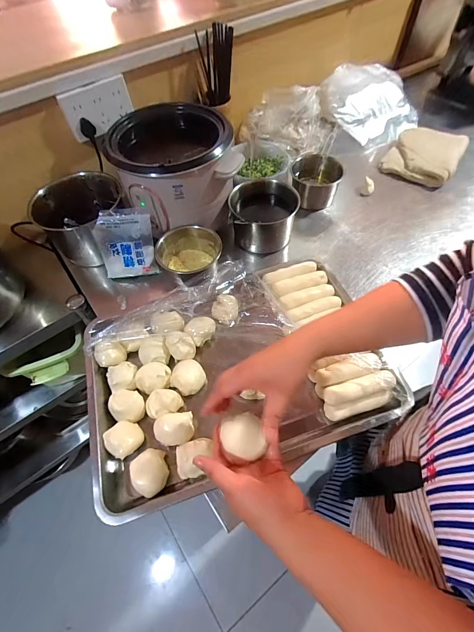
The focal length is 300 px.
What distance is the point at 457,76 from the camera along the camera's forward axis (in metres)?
1.249

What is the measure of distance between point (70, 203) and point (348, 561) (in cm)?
85.8

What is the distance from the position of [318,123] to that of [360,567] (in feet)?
3.409

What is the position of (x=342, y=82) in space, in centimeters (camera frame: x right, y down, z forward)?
(34.4, -75.7, 96.1)

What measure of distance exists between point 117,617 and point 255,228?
4.402 ft

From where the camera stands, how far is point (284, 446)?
0.455 meters

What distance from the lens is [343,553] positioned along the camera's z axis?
0.270 m

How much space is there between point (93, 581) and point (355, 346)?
1294 millimetres

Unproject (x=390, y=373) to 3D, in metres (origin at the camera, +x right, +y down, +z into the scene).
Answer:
(0.246, 0.093, 0.474)

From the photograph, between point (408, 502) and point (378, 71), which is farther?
point (378, 71)

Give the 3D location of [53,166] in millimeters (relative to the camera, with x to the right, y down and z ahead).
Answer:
(-418, -339, 675)

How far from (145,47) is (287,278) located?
60.5 cm

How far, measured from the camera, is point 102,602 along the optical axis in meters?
1.018

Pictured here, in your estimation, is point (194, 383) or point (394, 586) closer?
point (394, 586)

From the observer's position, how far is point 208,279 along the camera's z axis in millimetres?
587

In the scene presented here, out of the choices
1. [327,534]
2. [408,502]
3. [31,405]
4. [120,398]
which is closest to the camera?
[327,534]

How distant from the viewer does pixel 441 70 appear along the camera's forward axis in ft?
3.921

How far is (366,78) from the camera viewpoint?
97.6 centimetres

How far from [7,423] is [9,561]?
1.984ft

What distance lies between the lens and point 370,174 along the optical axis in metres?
0.845

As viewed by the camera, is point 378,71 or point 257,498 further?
point 378,71

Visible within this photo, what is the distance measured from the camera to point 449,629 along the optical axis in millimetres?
221

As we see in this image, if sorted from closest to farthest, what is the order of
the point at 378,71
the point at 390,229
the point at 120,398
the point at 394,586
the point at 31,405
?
the point at 394,586, the point at 120,398, the point at 390,229, the point at 31,405, the point at 378,71
